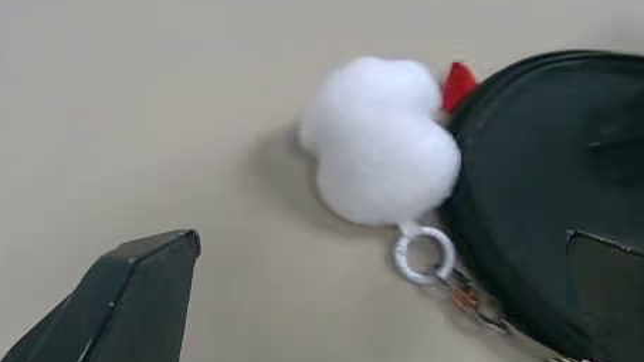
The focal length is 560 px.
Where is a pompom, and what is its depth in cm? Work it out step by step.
Position in the image: (379, 141)
Endpoints: (352, 61), (402, 223)
Size in pixels = √((402 − 352)² + (223 − 61)²) = 170 px
True size ≈ 6.2 cm
Distance = focal length × true size ÷ size in pixels = 560 × 6.2 ÷ 170 = 20.4 cm
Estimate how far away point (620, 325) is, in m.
0.086
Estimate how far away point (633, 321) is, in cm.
8.3
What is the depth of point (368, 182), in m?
0.196
